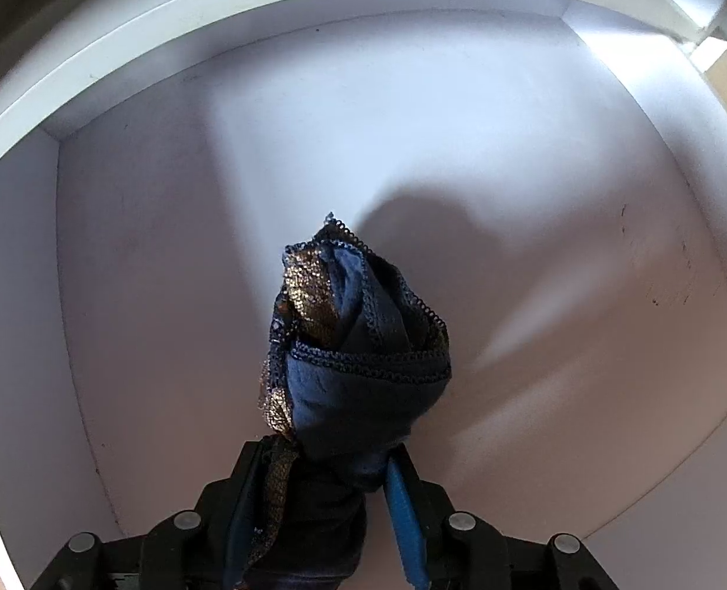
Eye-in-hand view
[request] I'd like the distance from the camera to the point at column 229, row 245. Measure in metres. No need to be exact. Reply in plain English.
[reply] It's 0.14 m away.
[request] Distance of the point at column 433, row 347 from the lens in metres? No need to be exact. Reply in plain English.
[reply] Depth: 0.09 m.
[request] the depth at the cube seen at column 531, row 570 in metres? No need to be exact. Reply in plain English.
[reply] I can't find the cube in this picture.
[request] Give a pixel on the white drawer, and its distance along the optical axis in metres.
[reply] column 149, row 299, 0.14 m
